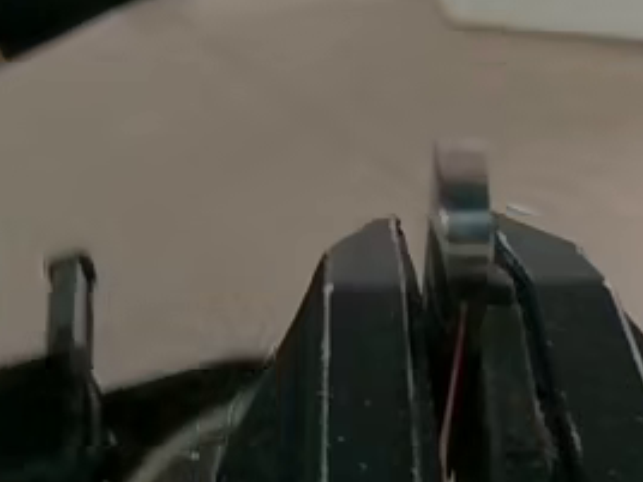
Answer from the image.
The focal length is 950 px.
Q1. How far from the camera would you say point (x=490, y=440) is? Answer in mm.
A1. 65 millimeters

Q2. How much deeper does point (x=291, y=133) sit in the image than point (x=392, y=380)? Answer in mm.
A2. 429 millimeters

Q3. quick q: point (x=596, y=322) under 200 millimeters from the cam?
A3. yes

